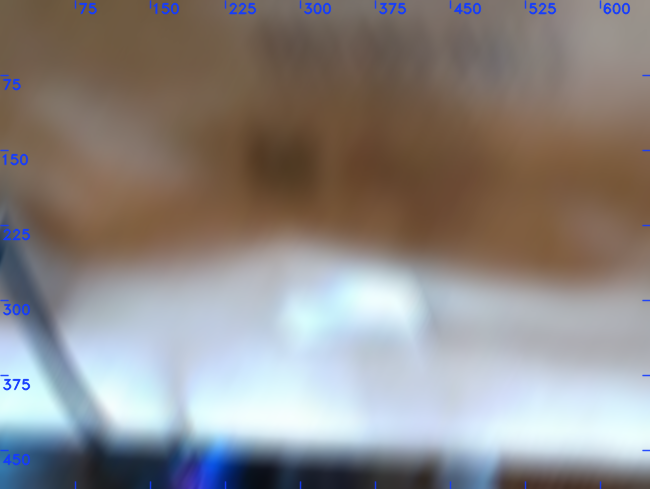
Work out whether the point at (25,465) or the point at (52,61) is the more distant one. The point at (25,465).
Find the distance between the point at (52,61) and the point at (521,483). 40.3 in.
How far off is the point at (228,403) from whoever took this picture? 26.8 in.
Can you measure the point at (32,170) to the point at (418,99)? 6.1 in.
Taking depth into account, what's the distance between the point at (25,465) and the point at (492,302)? 67.7 in.
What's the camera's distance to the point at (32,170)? 21.0 in.
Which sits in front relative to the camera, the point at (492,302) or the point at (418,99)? The point at (418,99).
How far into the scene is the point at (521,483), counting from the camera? 55.4 in.
